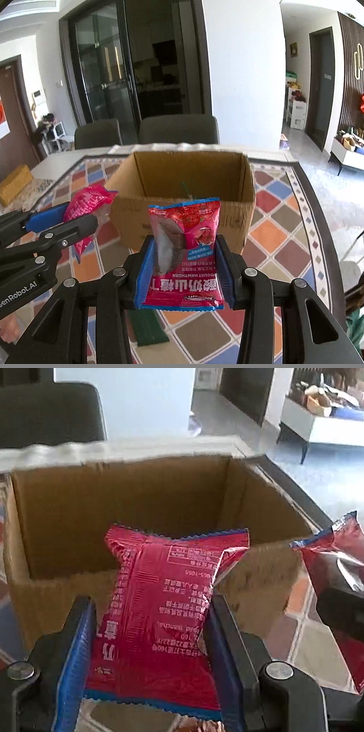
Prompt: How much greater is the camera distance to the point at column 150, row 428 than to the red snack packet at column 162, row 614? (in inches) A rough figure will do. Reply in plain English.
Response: The range offset of the point at column 150, row 428 beyond the red snack packet at column 162, row 614 is 54 inches.

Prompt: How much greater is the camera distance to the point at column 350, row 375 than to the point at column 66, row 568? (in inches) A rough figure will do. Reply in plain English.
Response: The range offset of the point at column 350, row 375 beyond the point at column 66, row 568 is 75 inches.

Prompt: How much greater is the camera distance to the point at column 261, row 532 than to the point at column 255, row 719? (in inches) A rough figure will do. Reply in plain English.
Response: The range offset of the point at column 261, row 532 beyond the point at column 255, row 719 is 11 inches.

